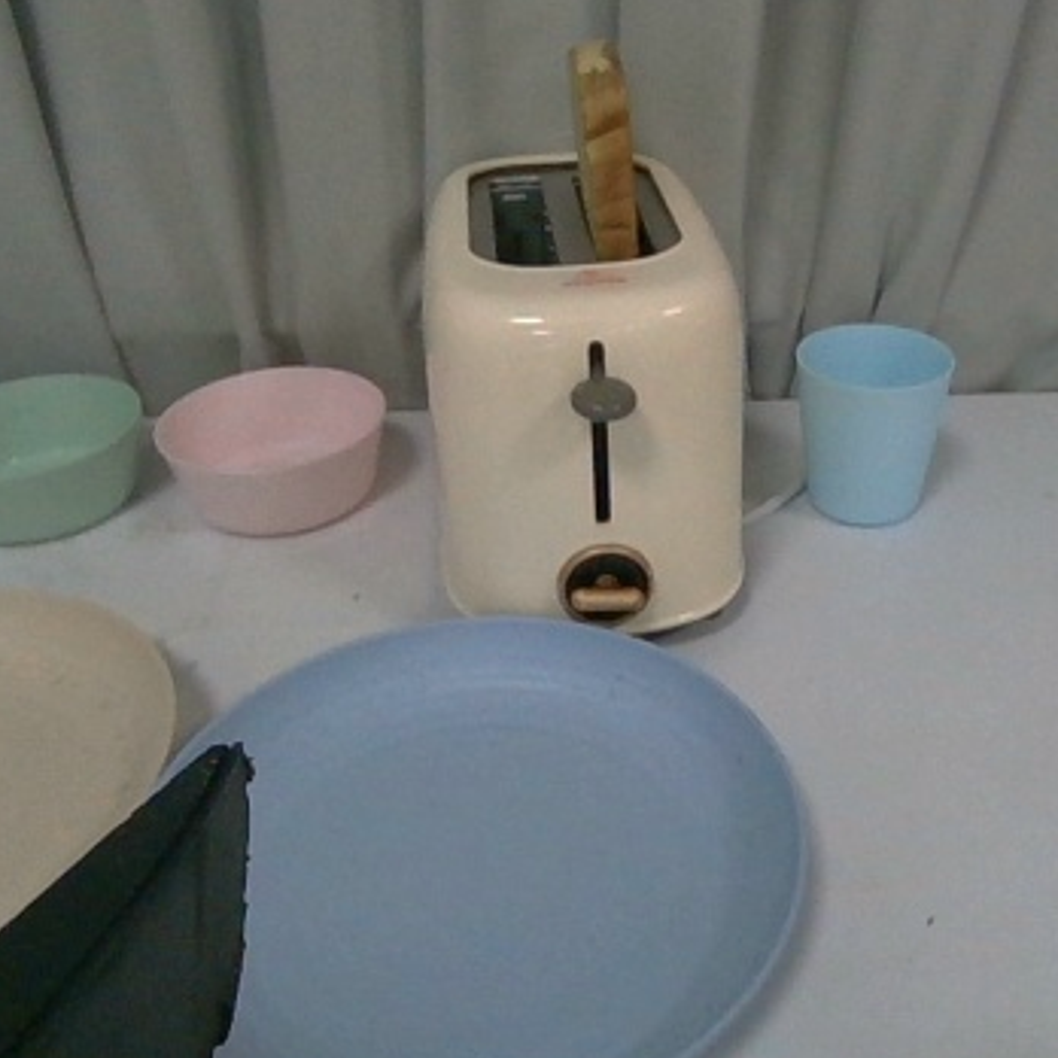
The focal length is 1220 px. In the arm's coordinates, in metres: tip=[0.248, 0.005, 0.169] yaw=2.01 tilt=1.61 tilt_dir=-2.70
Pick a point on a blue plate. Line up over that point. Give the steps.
Blue plate: pixel (524, 892)
Going straight down, the gripper lands: below the image
Offset right in the image ≈ -0.042 m
Offset up in the image ≈ 0.222 m
Image right, in the arm's axes = (cos(yaw), sin(yaw)) = (cos(2.01), sin(2.01)) = (-0.425, 0.905)
Image up, in the arm's axes = (-sin(yaw), cos(yaw)) = (-0.905, -0.425)
Move = offset right · image right + offset up · image up = -0.042 · (-0.425, 0.905) + 0.222 · (-0.905, -0.425) = (-0.183, -0.132) m
Target = tip + move = (0.248, 0.005) + (-0.183, -0.132) = (0.065, -0.127) m
Distance to move = √((-0.183)² + (-0.132)²) = 0.226 m
Lined up to begin with (within 0.02 m)? 0.226 ≥ 0.02, so no
